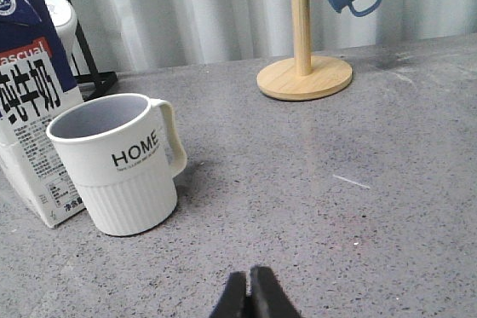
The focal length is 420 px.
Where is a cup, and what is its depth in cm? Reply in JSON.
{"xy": [106, 138], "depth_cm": 30.3}
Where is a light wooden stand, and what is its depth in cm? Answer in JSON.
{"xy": [303, 77], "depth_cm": 55.4}
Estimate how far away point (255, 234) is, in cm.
33.2
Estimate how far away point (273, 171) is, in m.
0.402
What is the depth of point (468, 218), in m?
0.310
